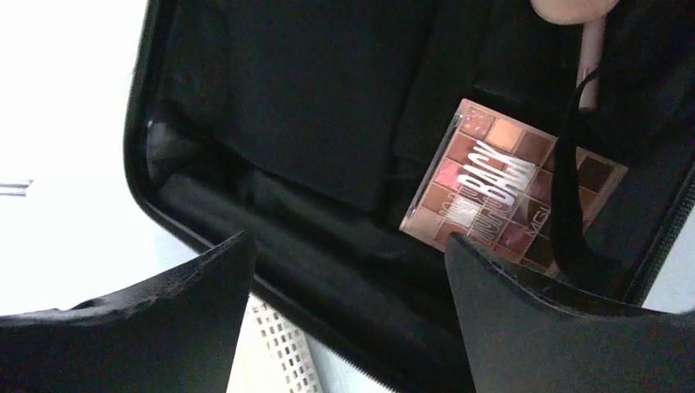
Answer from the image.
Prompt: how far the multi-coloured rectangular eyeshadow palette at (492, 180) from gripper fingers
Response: It measures 12.9 centimeters.

